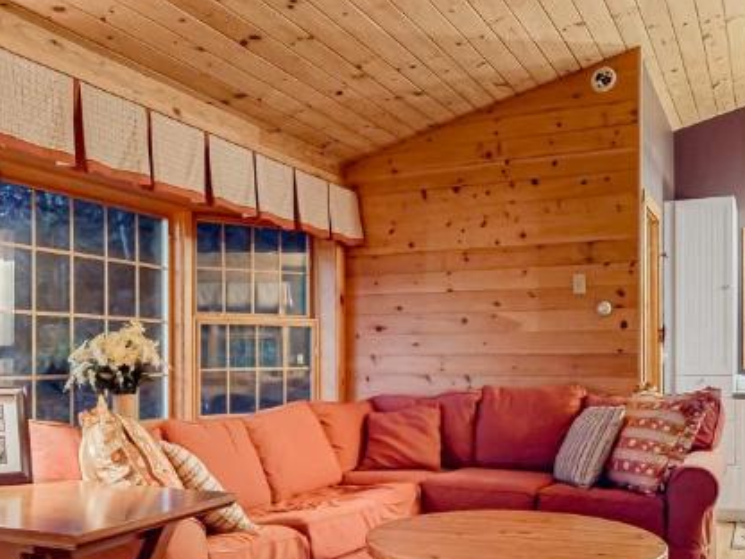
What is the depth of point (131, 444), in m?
2.707
